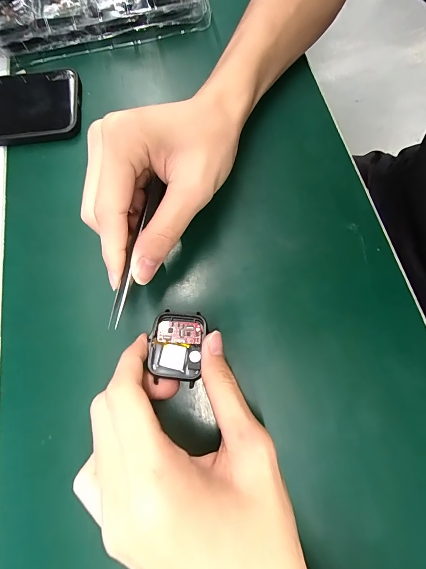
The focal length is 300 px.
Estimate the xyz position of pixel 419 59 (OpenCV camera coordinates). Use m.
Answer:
(0.810, -0.897, 1.147)

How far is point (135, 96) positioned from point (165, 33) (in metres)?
0.075

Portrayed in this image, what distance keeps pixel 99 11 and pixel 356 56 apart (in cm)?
123.1

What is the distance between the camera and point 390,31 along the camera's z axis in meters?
1.071

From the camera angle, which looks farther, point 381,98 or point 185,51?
point 381,98

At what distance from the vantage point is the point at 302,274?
0.754 ft

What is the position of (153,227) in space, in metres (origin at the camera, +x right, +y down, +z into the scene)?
(-0.036, -0.036, 0.174)

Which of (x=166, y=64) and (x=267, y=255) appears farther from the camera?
(x=166, y=64)

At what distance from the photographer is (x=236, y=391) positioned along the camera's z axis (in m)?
0.183

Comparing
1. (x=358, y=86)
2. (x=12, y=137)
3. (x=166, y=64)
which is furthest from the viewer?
(x=358, y=86)

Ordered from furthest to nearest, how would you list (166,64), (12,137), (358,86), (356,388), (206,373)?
(358,86)
(166,64)
(12,137)
(356,388)
(206,373)

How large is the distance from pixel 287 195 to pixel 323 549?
223 millimetres

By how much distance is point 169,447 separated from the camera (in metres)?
0.147

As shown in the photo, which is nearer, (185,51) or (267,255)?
(267,255)

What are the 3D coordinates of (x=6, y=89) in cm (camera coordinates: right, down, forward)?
(-19.8, -18.8, 24.6)

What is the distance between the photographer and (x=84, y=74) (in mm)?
270

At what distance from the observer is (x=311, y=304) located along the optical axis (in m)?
0.226

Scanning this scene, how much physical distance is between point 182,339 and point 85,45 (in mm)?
303

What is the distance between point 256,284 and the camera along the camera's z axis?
232 millimetres

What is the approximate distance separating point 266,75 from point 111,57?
18.1 cm

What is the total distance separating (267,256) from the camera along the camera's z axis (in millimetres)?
233

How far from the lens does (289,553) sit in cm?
15.3

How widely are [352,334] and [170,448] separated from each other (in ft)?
0.468
